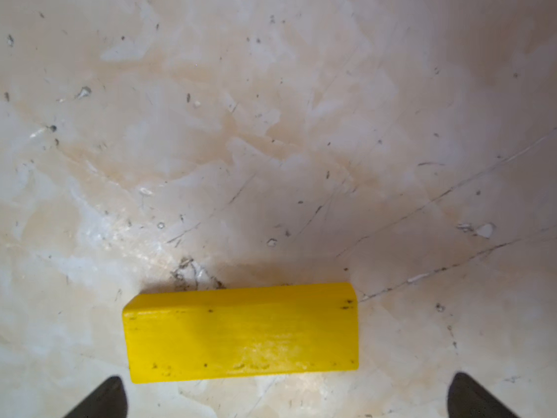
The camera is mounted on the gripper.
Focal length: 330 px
What would a ruler say the yellow bar at [226, 333] is, lengthwise, in millimetres? Roughly is fine. Digits only.
90

What's the distance to the yellow bar at [226, 333] from the camera position, in millimetres? Roughly is fine. Digits only.
129

